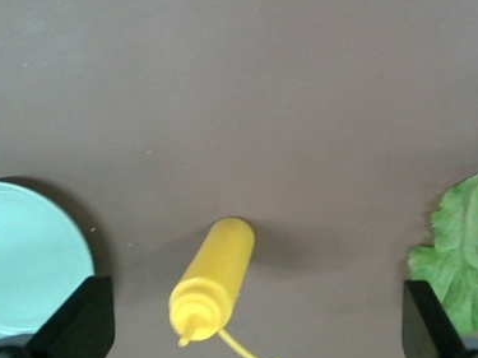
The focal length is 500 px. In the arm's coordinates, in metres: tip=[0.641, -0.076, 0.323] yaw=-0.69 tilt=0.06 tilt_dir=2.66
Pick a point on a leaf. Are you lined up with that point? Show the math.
Leaf: at (477, 280)
Where the gripper would land: (302, 129)
Error right in the image ≈ 0.174 m
Error up in the image ≈ -0.152 m
Image right, in the arm's axes = (cos(yaw), sin(yaw)) = (cos(-0.69), sin(-0.69)) = (0.771, -0.637)
Image up, in the arm's axes = (-sin(yaw), cos(yaw)) = (0.637, 0.771)
Move = error right × image right + error up × image up = 0.174 × (0.771, -0.637) + (-0.152) × (0.637, 0.771) = (0.037, -0.228) m
Goal = tip + move = (0.641, -0.076) + (0.037, -0.228) = (0.678, -0.304) m
Distance to move = √(0.037² + (-0.228)²) = 0.231 m
Lined up (within 0.02 m)? 0.231 ≥ 0.02, so no
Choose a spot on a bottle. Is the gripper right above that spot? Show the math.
Bottle: at (205, 293)
Where the gripper would land: (302, 129)
Error right in the image ≈ -0.066 m
Error up in the image ≈ -0.099 m
Image right, in the arm's axes = (cos(yaw), sin(yaw)) = (cos(-0.69), sin(-0.69)) = (0.771, -0.637)
Image up, in the arm's axes = (-sin(yaw), cos(yaw)) = (0.637, 0.771)
Move = error right × image right + error up × image up = -0.066 × (0.771, -0.637) + (-0.099) × (0.637, 0.771) = (-0.114, -0.034) m
Goal = tip + move = (0.641, -0.076) + (-0.114, -0.034) = (0.527, -0.110) m
Distance to move = √((-0.114)² + (-0.034)²) = 0.119 m
Lined up (within 0.02 m)? 0.119 ≥ 0.02, so no
